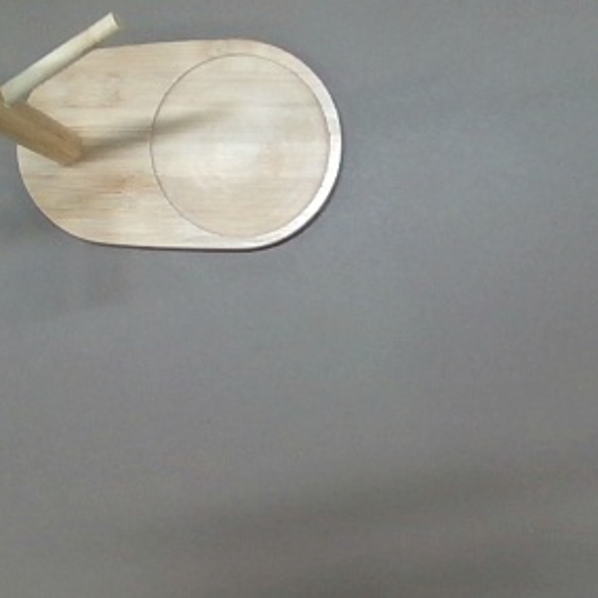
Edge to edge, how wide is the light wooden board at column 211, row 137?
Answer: About 6.7 in across.
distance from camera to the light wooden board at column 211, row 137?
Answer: The light wooden board at column 211, row 137 sits about 21.3 in away.
